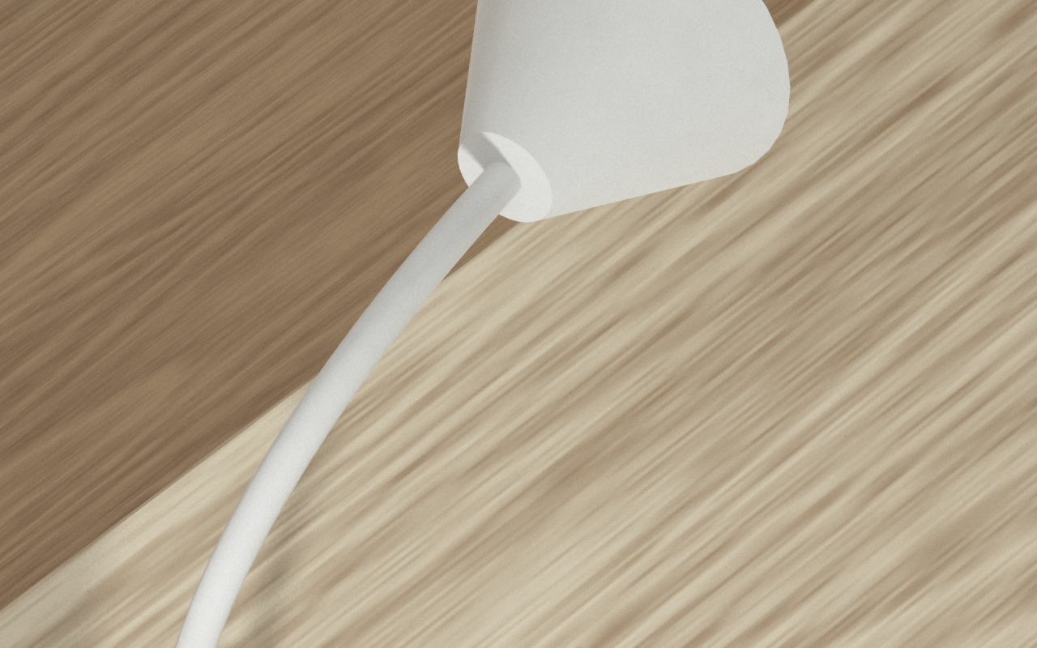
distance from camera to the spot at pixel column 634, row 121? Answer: ~0.98 metres
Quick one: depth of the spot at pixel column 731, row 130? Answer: ~1.01 metres
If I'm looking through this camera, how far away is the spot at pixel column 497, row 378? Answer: ~1.36 metres
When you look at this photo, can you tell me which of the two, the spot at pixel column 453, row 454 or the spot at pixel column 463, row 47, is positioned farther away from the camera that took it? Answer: the spot at pixel column 463, row 47
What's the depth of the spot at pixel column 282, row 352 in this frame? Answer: ~2.10 metres
